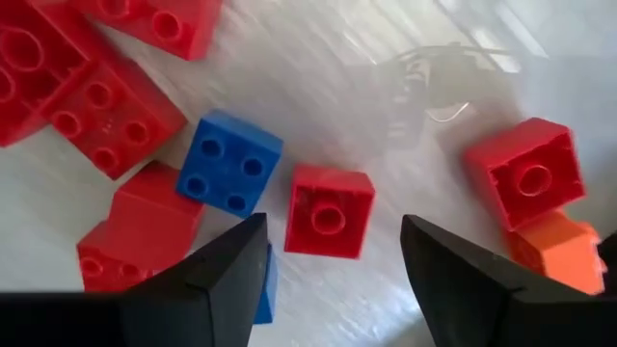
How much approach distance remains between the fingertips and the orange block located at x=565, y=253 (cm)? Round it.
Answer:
Around 1 centimeter forward.
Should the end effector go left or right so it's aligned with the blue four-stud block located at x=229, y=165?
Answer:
Easy: left.
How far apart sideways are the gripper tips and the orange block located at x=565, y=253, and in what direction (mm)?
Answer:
Looks like 95 millimeters right.
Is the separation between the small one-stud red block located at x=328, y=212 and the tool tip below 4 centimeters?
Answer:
Yes
